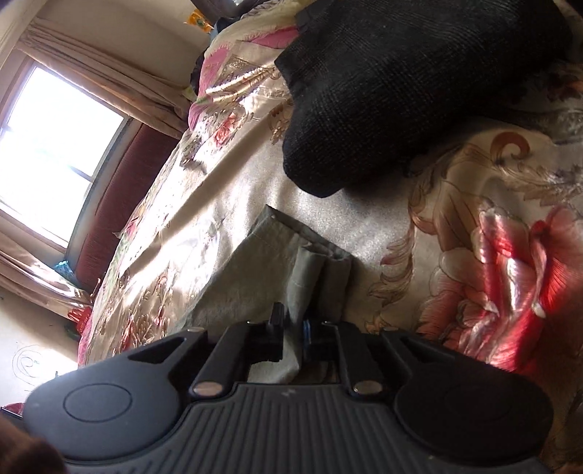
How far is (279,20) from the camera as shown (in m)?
0.444

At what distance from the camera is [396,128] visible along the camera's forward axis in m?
0.114

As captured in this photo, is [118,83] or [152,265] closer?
[152,265]

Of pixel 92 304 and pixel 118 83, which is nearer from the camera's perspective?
pixel 118 83

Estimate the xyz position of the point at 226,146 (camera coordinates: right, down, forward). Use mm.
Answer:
(-114, -185, 472)

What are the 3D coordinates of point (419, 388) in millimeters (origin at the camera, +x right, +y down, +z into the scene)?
(32, 35, 54)

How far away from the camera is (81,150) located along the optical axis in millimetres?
1810

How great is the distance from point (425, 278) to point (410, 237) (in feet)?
0.071

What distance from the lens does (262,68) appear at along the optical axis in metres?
0.428

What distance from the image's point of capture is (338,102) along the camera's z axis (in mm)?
123

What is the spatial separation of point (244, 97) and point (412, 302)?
0.493 meters

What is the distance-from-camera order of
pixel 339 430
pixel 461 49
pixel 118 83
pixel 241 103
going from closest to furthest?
pixel 339 430 < pixel 461 49 < pixel 241 103 < pixel 118 83

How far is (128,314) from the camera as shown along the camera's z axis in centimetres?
49.7

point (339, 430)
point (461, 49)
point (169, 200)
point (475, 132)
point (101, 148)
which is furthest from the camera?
point (101, 148)

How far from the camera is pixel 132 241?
840 mm

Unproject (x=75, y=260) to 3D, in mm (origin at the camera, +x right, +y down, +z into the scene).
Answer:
(-2011, 137, 1986)

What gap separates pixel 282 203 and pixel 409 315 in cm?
15.1

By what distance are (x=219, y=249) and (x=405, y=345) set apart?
0.236 meters

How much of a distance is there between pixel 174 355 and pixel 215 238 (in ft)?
0.803

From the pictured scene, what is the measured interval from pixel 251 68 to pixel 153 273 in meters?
0.444

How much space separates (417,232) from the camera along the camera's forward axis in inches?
4.45

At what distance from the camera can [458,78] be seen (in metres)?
0.085

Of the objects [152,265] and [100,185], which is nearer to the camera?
[152,265]
